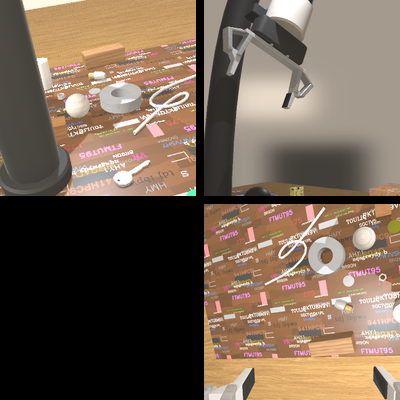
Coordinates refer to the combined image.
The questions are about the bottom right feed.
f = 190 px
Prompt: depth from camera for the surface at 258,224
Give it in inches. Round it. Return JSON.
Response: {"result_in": 18}

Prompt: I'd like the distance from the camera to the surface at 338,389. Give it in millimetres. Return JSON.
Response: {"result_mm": 1222}

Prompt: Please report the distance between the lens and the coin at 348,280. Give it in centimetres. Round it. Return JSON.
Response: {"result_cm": 38}

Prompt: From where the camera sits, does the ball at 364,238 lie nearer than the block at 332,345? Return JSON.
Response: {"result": true}

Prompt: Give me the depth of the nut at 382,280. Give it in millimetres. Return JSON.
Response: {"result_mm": 345}

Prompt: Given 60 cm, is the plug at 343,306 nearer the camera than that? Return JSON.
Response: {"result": true}

